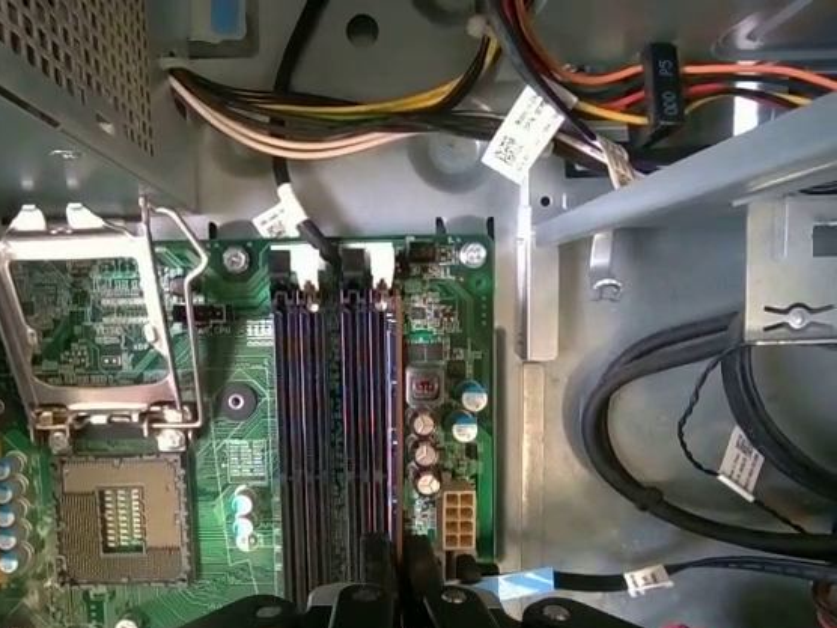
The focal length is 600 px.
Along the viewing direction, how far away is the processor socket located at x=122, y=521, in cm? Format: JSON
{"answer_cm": 18.7}

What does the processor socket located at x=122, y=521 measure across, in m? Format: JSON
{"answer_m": 0.040}

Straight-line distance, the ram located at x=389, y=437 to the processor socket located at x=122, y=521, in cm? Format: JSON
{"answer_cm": 8.9}

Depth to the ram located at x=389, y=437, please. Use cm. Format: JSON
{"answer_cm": 17.8}

